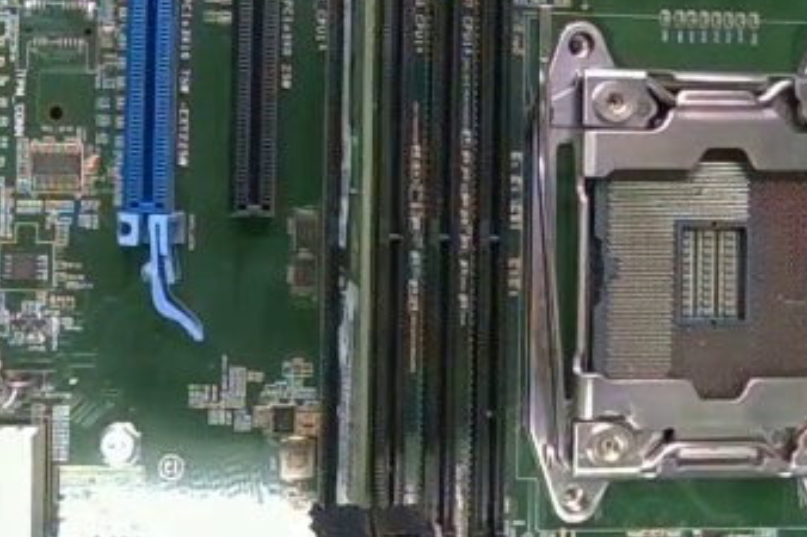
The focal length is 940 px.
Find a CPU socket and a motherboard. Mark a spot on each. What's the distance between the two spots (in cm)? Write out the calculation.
CPU socket: pixel (717, 330), depth ≈ 19.7 cm
Motherboard: pixel (201, 79), depth ≈ 19.4 cm
Offset in the image plane ≈ 12.0 cm
Depth offset = 19.7 − 19.4 = 0.3 cm
Distance = √(offset in the image plane² + depth offset²) = √(12.0² + 0.3²) = 12.0 cm
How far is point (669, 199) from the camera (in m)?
0.196
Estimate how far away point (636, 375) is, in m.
0.195
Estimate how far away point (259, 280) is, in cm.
19.3
